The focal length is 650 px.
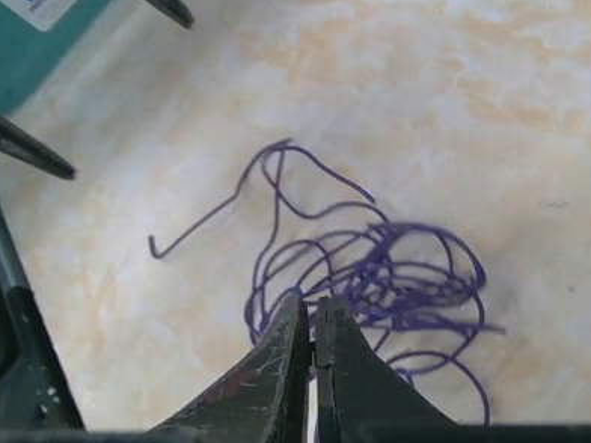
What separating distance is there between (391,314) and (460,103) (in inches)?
3.83

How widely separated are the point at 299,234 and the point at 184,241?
0.070m

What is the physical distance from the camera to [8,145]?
21.9 centimetres

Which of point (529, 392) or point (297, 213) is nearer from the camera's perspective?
point (529, 392)

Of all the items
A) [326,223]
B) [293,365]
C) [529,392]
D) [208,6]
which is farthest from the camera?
[208,6]

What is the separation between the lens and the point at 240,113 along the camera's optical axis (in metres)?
0.354

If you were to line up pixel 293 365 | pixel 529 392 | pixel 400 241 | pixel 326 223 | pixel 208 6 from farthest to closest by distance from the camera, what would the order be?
pixel 208 6 > pixel 326 223 > pixel 400 241 > pixel 529 392 > pixel 293 365

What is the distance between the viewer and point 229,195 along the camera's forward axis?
1.104 ft

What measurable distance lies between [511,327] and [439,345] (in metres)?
0.028

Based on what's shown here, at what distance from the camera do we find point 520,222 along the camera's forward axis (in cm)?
24.7

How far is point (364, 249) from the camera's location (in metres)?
0.281

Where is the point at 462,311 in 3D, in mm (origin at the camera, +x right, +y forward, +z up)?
(64, 247, -34)

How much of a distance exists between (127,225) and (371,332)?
168mm

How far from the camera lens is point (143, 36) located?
0.428 meters

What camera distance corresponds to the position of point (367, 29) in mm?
327

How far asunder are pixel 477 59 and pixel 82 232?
0.242m

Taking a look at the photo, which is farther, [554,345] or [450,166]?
[450,166]

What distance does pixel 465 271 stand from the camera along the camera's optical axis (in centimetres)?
25.2

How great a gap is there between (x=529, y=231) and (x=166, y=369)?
18.0 centimetres

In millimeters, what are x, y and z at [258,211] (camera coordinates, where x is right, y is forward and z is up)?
(-17, 321, 5)

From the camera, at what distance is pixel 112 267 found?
36.3 centimetres

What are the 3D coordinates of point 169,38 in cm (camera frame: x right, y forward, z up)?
(-7.8, 41.4, 11.5)

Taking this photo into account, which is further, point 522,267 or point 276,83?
point 276,83
